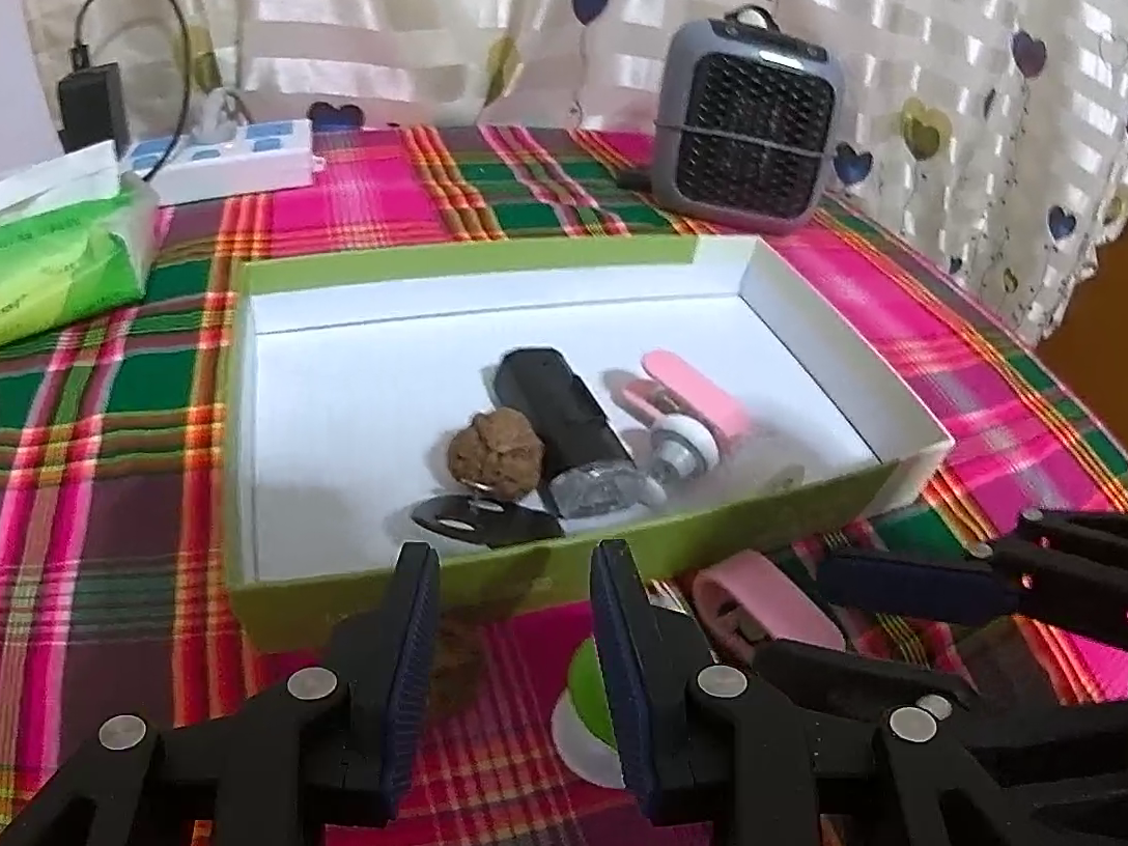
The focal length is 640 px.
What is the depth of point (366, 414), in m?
0.225
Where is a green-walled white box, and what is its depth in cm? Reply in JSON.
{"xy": [825, 512], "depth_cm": 19.0}
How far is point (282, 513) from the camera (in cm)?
18.8
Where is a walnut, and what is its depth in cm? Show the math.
Pixel: (496, 453)
Edges: (445, 454), (541, 454)
Size in the image = 541 − 445 = 96 px
Real size ≈ 2.8 cm
Depth = focal length × real size ÷ size in the image = 640 × 2.8 ÷ 96 = 18.7 cm
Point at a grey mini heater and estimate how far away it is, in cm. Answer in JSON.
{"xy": [748, 139], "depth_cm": 35.1}
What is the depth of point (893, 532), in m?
0.206
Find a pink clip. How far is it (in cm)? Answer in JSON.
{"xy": [763, 605], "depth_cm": 15.5}
